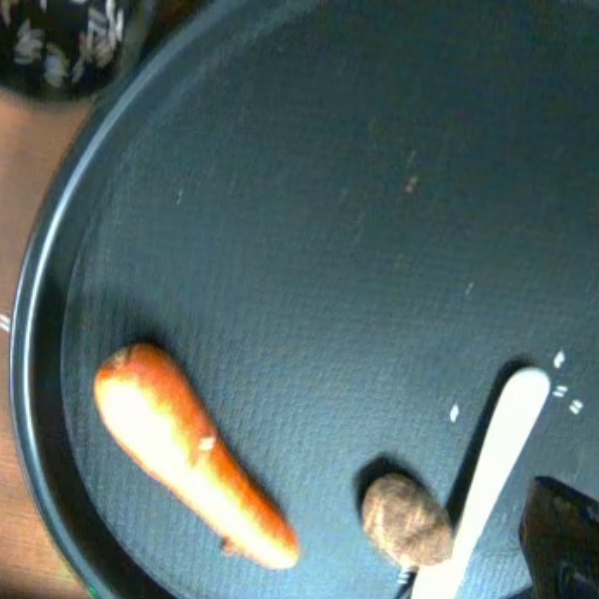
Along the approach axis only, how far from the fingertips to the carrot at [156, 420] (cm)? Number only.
10.1
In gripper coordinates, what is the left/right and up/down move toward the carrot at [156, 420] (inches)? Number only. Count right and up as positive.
[-1.4, -2.3]
